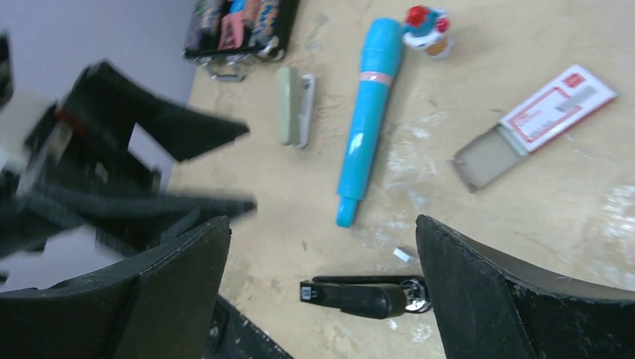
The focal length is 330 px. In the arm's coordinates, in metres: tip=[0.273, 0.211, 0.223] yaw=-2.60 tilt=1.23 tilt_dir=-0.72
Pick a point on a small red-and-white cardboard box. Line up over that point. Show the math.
Small red-and-white cardboard box: pixel (576, 93)
Going straight down, the gripper lands at: (468, 263)
Error right in the image ~ 0.107 m
Error up in the image ~ 0.124 m
Image right, in the arm's axes = (cos(yaw), sin(yaw)) = (cos(-2.60), sin(-2.60)) = (-0.857, -0.516)
Image up, in the arm's axes = (-sin(yaw), cos(yaw)) = (0.516, -0.857)
Move = error right * image right + error up * image up = 0.107 * (-0.857, -0.516) + 0.124 * (0.516, -0.857) = (-0.028, -0.161) m
Target = tip + move = (0.273, 0.211) + (-0.028, -0.161) = (0.245, 0.050) m
Distance to move = sqrt((-0.028)**2 + (-0.161)**2) = 0.163 m
Lined up already (within 0.02 m)? 0.163 >= 0.02, so no
